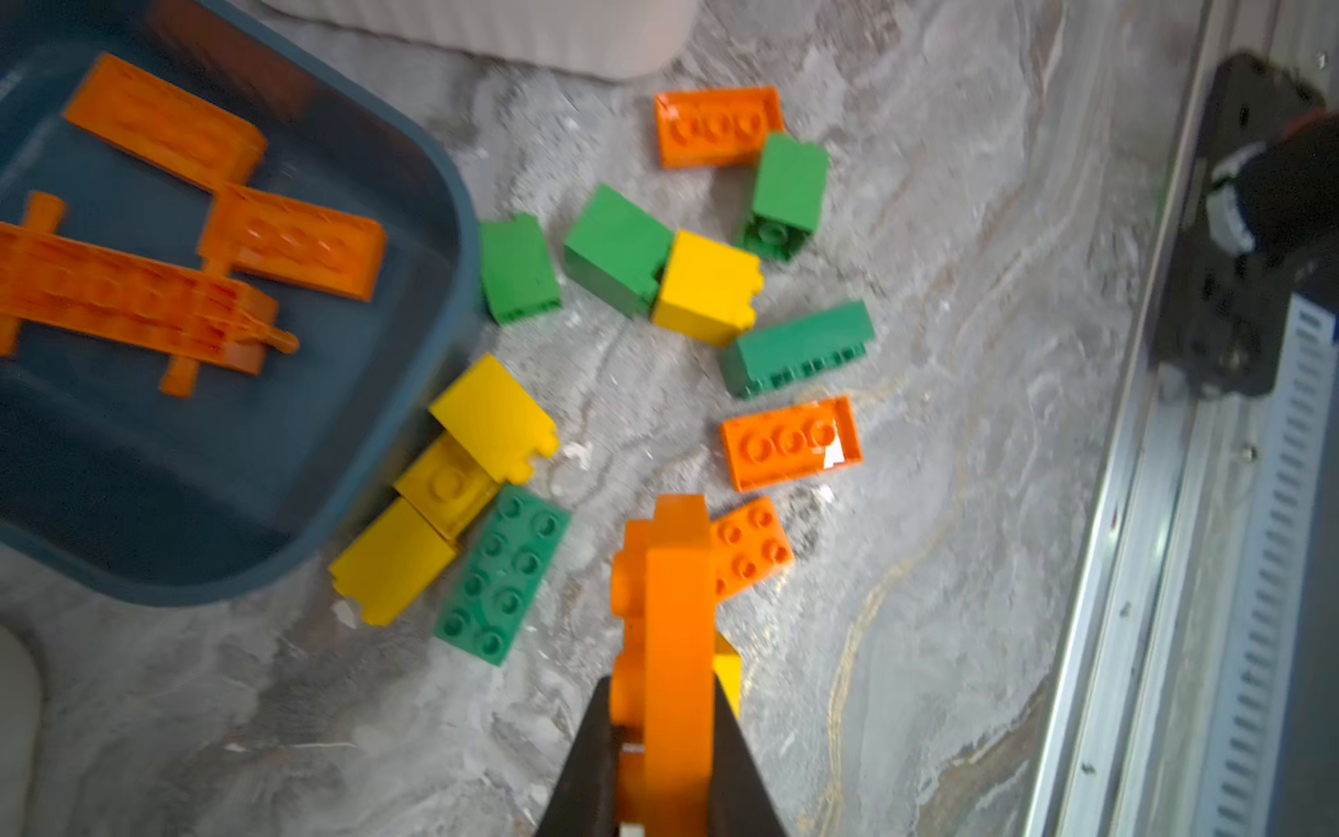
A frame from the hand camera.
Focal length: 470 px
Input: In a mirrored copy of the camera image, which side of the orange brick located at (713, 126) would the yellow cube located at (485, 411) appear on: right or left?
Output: right
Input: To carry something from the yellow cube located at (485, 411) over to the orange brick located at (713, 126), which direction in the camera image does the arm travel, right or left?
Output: right
